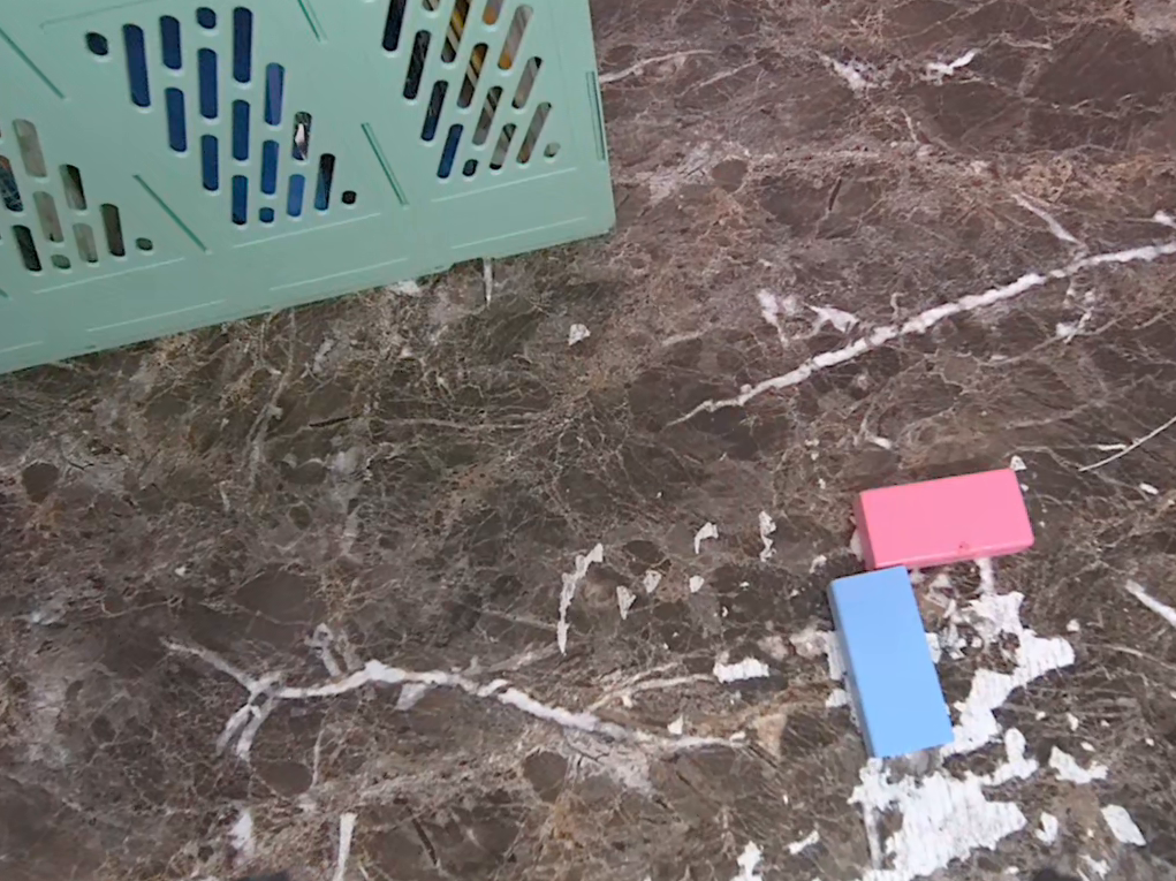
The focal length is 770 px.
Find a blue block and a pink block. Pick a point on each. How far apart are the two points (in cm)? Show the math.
Blue block: pixel (894, 685), depth ≈ 27.4 cm
Pink block: pixel (955, 517), depth ≈ 29.1 cm
Offset in the image plane ≈ 6.2 cm
Depth offset = 29.1 - 27.4 = 1.7 cm
Straight-line distance = √(offset in the image plane² + depth offset²) = √(6.2² + 1.7²) = 6.4 cm
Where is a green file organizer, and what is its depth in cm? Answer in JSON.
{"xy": [33, 75], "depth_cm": 22.8}
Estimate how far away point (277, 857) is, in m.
0.283
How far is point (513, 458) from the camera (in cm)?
32.3
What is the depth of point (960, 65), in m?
0.371
